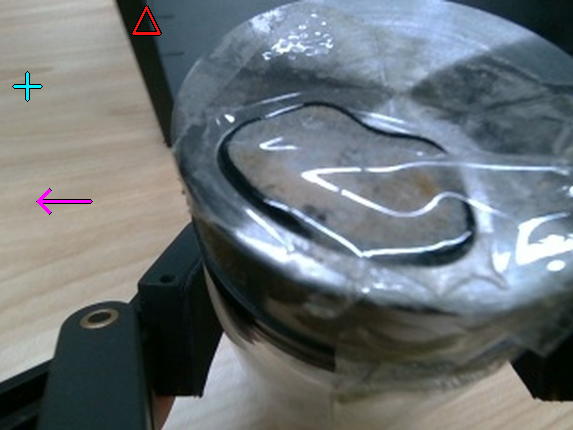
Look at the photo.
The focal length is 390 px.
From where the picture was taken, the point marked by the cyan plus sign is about 9.7 inches away.
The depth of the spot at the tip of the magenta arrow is 7.6 inches.
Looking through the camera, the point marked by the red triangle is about 6.3 inches away.
